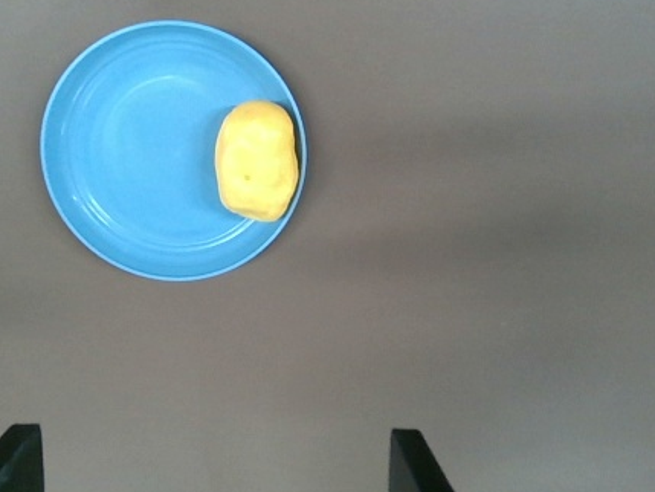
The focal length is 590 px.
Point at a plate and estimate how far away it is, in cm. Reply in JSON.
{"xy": [136, 110], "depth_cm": 45.4}
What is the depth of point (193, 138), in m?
0.46
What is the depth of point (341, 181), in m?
0.48
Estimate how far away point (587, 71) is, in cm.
45.6
